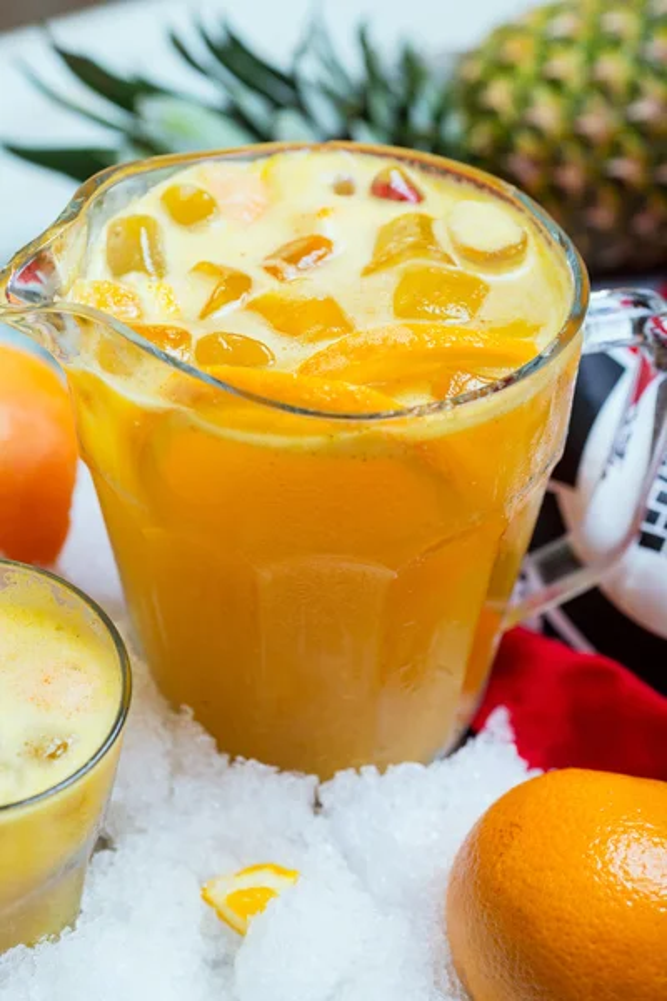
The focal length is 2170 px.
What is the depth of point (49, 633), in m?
0.48
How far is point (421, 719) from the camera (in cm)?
53.9
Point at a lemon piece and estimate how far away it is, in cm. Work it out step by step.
Location: (247, 893)
Opposite edges: (214, 908), (297, 871)
Span in pixels = √((297 − 214)² + (908 − 871)²) = 91 px
True span ≈ 2.1 cm
Depth = focal length × true span ÷ span in pixels = 2170 × 2.1 ÷ 91 = 50.1 cm
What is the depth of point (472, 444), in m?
0.47
